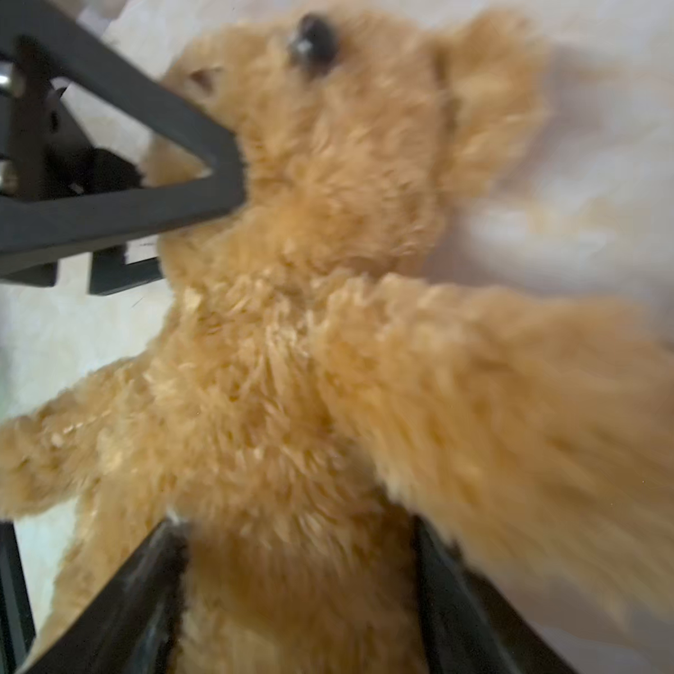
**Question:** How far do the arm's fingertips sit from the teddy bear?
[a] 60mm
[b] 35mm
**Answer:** b

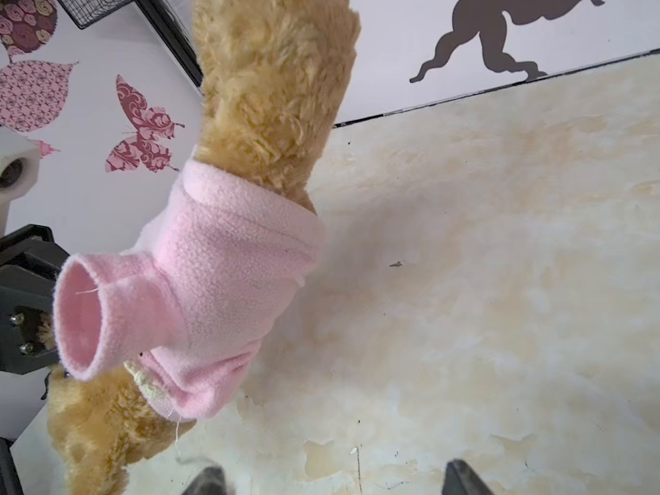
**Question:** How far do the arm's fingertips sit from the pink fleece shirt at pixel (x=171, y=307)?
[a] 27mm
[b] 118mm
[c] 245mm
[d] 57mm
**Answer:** b

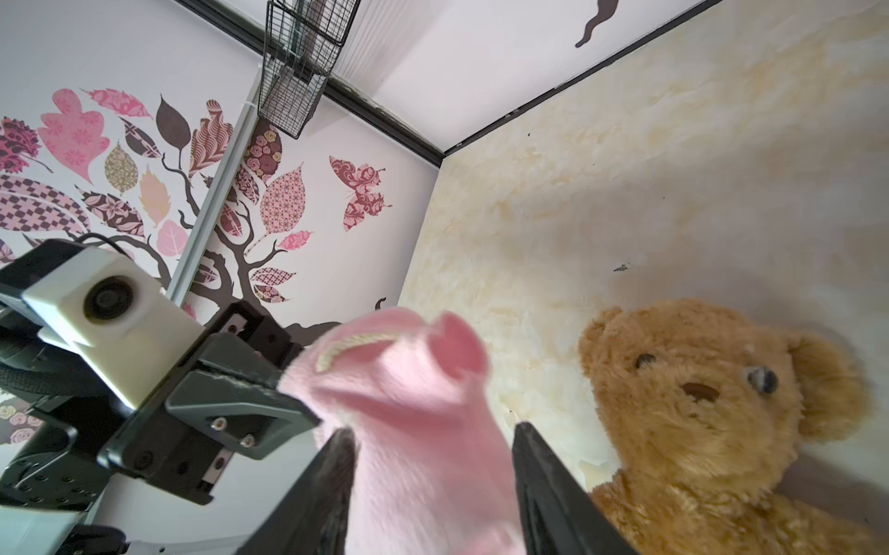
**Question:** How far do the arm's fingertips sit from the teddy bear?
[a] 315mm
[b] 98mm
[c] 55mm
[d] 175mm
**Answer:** d

